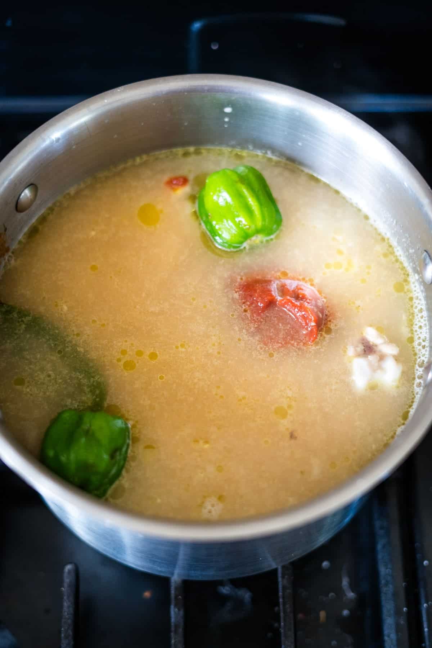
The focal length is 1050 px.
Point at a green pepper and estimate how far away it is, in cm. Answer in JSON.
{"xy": [86, 449], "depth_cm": 51.6}
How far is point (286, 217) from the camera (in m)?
0.62
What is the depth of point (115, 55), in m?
0.69
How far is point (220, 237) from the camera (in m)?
0.60
